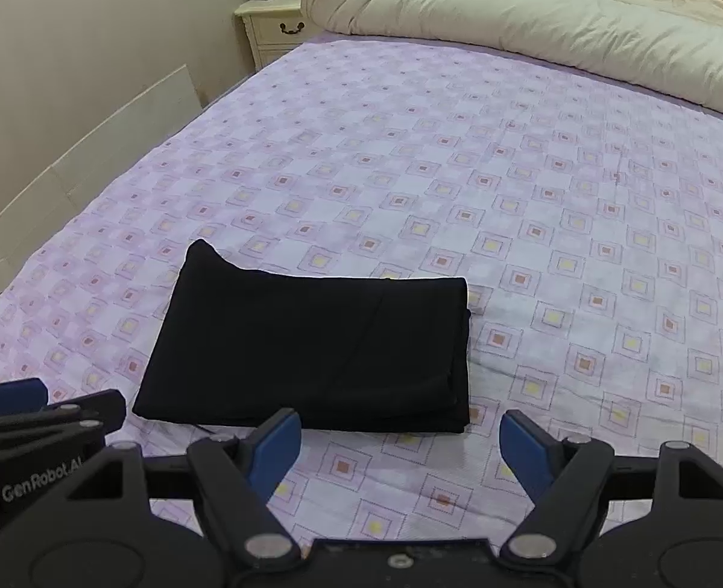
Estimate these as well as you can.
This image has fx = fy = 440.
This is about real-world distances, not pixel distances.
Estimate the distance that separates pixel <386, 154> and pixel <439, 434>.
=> around 427 millimeters
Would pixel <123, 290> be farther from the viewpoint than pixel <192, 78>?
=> no
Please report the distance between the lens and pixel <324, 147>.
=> around 682 millimeters
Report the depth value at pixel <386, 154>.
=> around 647 millimeters
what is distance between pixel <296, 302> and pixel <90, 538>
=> around 406 millimeters
